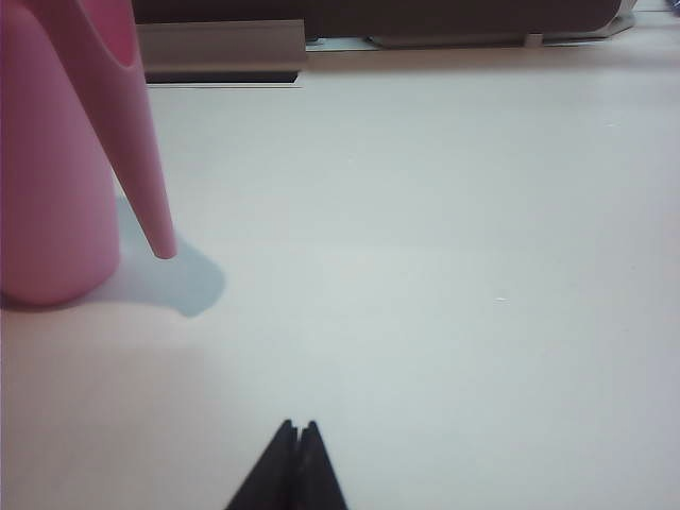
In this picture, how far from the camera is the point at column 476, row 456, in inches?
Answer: ~8.7 in
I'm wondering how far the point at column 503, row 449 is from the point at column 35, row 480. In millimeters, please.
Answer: ~215 mm
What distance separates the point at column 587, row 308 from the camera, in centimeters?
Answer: ~29.0 cm
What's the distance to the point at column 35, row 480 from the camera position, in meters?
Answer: ~0.221 m
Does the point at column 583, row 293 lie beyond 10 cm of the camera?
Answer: Yes
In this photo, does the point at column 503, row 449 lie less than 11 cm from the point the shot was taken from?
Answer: No
